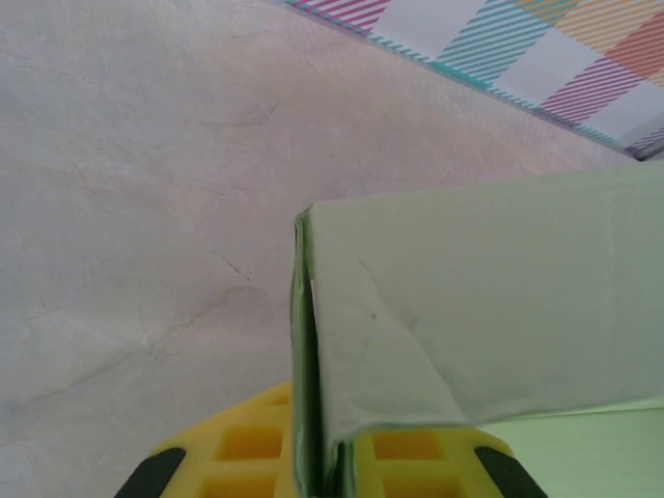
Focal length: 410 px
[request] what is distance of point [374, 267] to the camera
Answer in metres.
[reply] It's 0.071 metres away.
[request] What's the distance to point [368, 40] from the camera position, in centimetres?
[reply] Somewhere near 41.0 centimetres.
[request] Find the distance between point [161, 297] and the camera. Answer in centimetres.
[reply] Looks like 22.9 centimetres.
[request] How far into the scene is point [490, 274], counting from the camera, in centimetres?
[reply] About 6.9 centimetres from the camera.
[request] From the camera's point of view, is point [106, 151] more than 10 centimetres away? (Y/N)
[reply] Y
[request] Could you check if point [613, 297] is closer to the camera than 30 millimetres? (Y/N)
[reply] N
